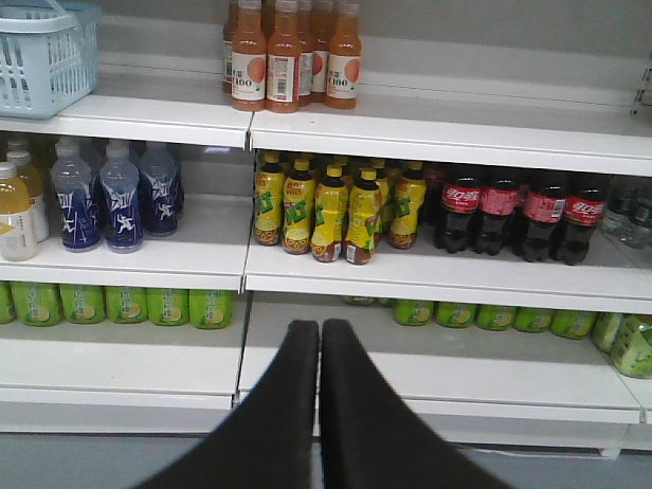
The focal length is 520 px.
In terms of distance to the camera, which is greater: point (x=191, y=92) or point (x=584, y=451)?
point (x=584, y=451)
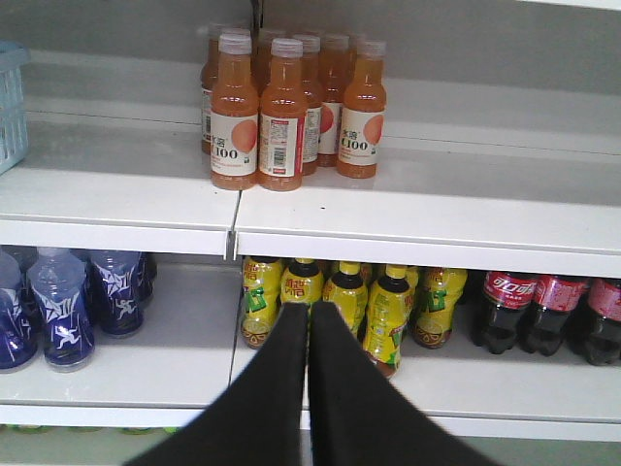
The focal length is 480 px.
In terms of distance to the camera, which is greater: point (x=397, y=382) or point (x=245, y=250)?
point (x=397, y=382)
